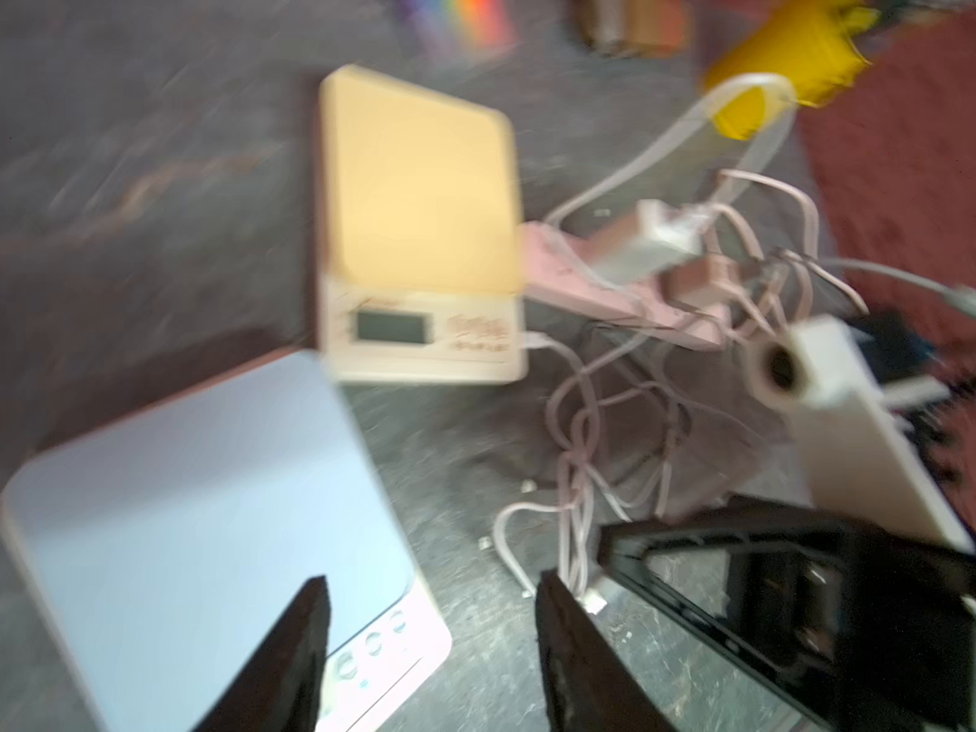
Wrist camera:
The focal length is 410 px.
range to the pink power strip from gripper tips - 23.9 cm.
